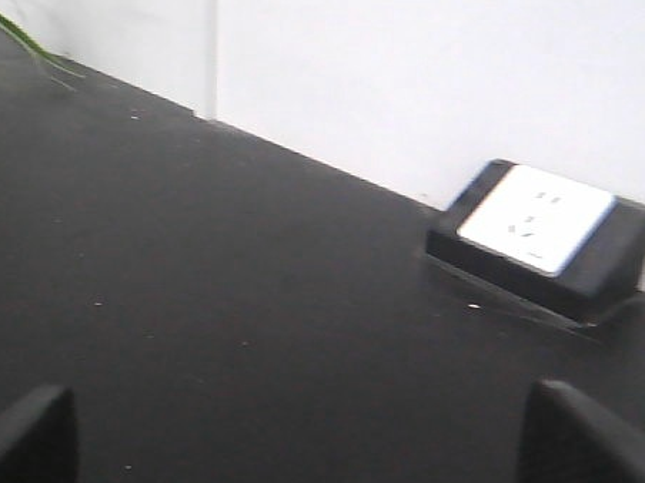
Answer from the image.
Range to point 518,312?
I'd estimate 20.3 inches.
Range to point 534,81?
I'd estimate 23.0 inches.
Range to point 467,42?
I'd estimate 24.4 inches.
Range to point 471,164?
I'd estimate 25.6 inches.
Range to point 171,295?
I'd estimate 19.9 inches.
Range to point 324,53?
I'd estimate 29.4 inches.
